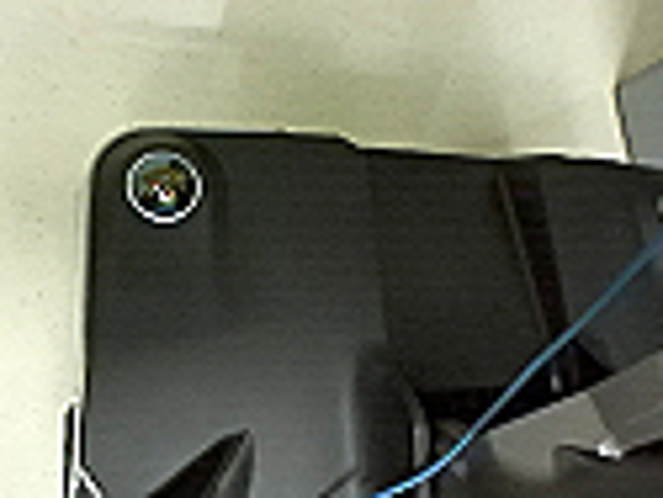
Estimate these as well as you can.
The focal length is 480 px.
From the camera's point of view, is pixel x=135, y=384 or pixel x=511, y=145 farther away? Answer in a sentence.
Pixel x=511, y=145 sits farther back.

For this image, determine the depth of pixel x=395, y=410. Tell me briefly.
Around 36 cm.

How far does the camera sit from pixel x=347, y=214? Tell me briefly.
Maybe 41 cm.

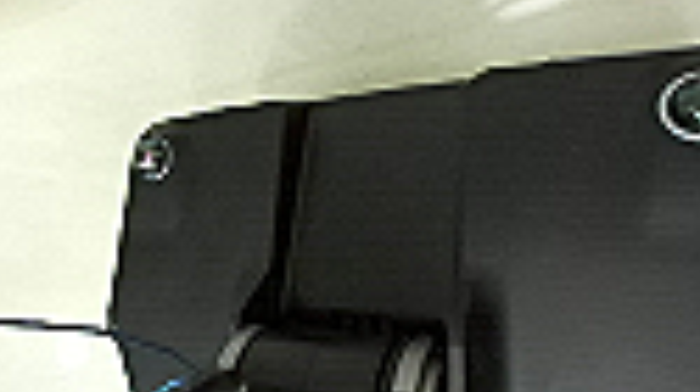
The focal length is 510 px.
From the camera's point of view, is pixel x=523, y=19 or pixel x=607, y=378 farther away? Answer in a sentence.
Pixel x=523, y=19 sits farther back.

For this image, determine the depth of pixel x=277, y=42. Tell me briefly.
Around 90 cm.

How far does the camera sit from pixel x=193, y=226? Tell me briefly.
Maybe 57 cm.

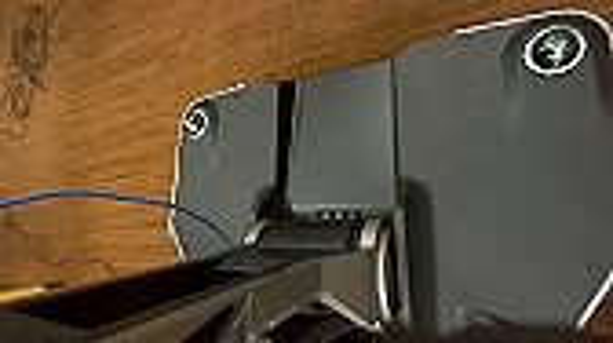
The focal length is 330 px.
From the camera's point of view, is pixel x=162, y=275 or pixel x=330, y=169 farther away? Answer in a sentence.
Pixel x=330, y=169 sits farther back.

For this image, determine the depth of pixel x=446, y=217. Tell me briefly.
Around 39 cm.

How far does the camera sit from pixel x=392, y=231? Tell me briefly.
Maybe 37 cm.

